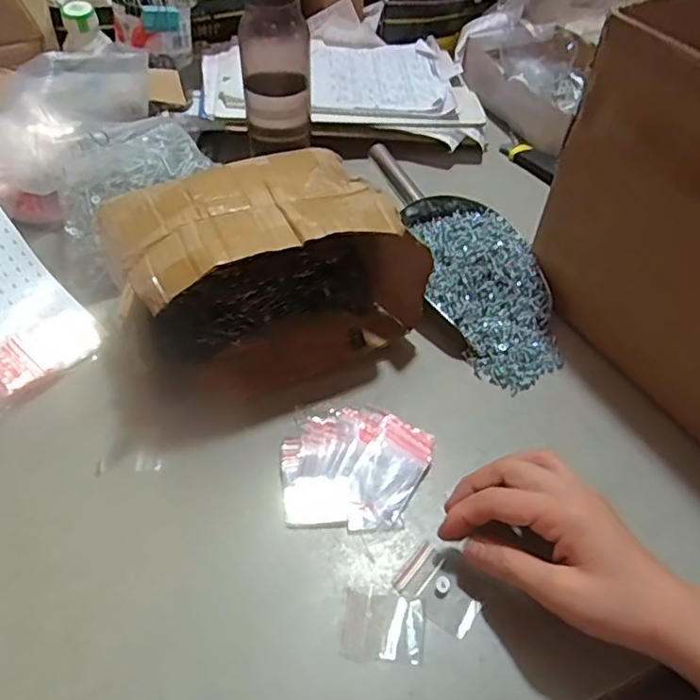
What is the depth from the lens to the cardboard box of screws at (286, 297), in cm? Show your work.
Edges: (109, 358), (433, 257)
Actual size across the line of sight ~ 27.7 cm
Apparent size = sqrt((433 - 109)**2 + (358 - 257)**2) = 339 px
Focal length ~ 590 px
Distance = focal length * actual size / apparent size = 590 * 27.7 / 339 = 48.2 cm
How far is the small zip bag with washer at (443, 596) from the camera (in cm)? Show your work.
Edges: (410, 557), (477, 615)
Actual size across the line of sight ~ 5.8 cm
Apparent size = sqrt((477 - 410)**2 + (615 - 557)**2) = 89 px
Distance = focal length * actual size / apparent size = 590 * 5.8 / 89 = 38.4 cm
